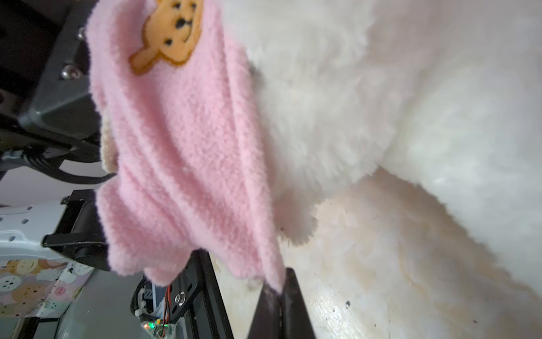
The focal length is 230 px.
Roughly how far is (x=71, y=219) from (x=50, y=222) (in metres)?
0.020

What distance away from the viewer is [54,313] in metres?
0.668

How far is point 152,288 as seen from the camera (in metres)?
0.400

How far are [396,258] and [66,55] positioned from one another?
0.225m

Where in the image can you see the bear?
(421,82)

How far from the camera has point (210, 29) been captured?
67 millimetres

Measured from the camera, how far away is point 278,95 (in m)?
0.062

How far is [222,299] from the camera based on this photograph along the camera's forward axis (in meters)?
0.282

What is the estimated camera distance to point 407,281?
0.526 feet

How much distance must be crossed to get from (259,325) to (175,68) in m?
0.079

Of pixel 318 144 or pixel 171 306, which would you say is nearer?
pixel 318 144

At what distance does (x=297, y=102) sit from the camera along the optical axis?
60 millimetres

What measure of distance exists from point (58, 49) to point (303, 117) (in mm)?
123

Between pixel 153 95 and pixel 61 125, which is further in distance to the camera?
pixel 61 125

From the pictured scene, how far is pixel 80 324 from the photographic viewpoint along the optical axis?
554 millimetres

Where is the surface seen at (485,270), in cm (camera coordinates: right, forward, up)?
(12.8, 13.5, -5.6)

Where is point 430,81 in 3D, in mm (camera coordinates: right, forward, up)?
(41, 55, 21)

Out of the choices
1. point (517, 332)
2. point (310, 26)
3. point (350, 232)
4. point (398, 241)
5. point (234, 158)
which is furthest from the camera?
point (350, 232)
